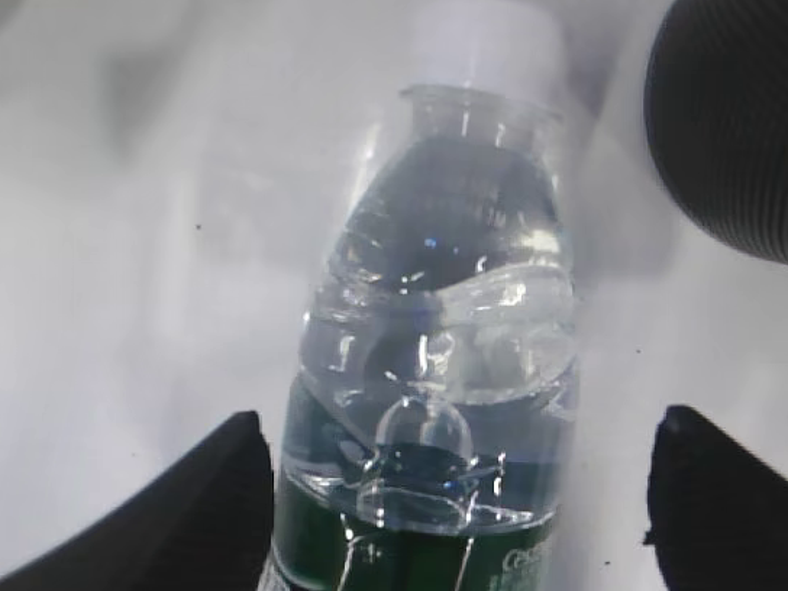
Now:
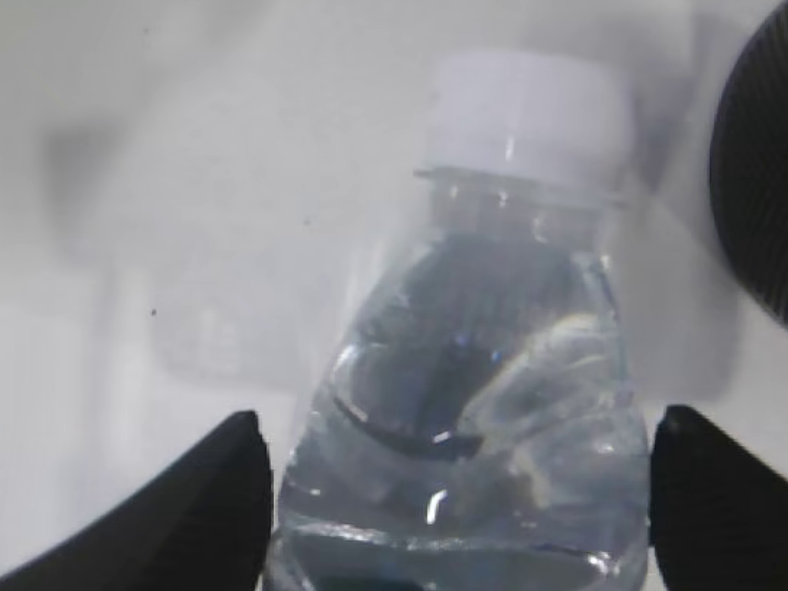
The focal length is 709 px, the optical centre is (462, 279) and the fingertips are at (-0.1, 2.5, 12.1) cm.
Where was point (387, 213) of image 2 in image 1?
[378, 128]
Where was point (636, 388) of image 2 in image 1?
[578, 269]
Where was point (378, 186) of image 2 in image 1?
[370, 105]
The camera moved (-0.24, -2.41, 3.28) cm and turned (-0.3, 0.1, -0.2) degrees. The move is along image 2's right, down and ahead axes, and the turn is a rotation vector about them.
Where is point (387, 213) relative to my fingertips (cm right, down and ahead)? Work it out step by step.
In image 1: (378, 128)
Lens distortion: small
Without the rotation = (378, 128) rotated by (0.3, -0.1, 0.2) degrees = (377, 124)
Shift in y = 124 - 213 = -89 px
Pixels from centre = 124 - 279 = -155 px
Depth = (focal length · move down - pixels from centre · move ahead) / shift = (709 · (-2.41) - (-155) · 3.28) / (-89) = (-1708.69 - (-508.4)) / (-89) = -1200.29 / (-89) = 13.5 cm
Right of the camera = (x - centre x) · depth / focal length = (387 - 462) · 13.5 / 709 = -1.4 cm
Down from the camera = (y - centre y) · depth / focal length = (213 - 279) · 13.5 / 709 = -1.3 cm
Offset = (right, down, depth) - fingertips = (-1.4, -1.3, 13.5) - (-0.1, 2.5, 12.1) = (-1.3, -3.8, 1.4) cm
Between the fingers? no
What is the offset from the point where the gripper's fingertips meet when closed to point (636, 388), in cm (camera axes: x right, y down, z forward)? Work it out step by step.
In image 1: (578, 269)
Lens distortion: small
Without the rotation = (578, 269) rotated by (0.3, -0.1, 0.2) degrees = (577, 266)
Shift in y = 266 - 388 = -122 px
Pixels from centre = 266 - 279 = -13 px
Depth = (focal length · move down - pixels from centre · move ahead) / shift = (709 · (-2.41) - (-13) · 3.28) / (-122) = (-1708.69 - (-42.64)) / (-122) = -1666.05 / (-122) = 13.7 cm
Right of the camera = (x - centre x) · depth / focal length = (636 - 462) · 13.7 / 709 = 3.4 cm
Down from the camera = (y - centre y) · depth / focal length = (388 - 279) · 13.7 / 709 = 2.1 cm
Offset = (right, down, depth) - fingertips = (3.4, 2.1, 13.7) - (-0.1, 2.5, 12.1) = (3.5, -0.4, 1.6) cm
Between the fingers? no
